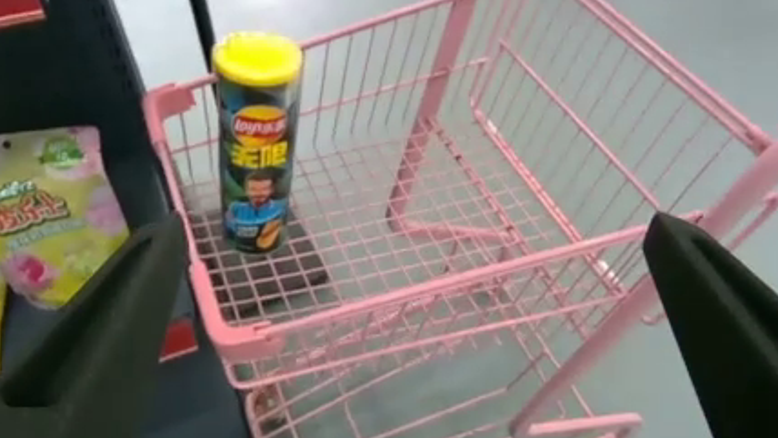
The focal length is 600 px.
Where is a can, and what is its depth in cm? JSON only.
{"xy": [257, 142], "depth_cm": 49.0}
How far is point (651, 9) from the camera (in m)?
2.178
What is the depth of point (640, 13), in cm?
215.3
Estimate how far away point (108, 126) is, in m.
0.786
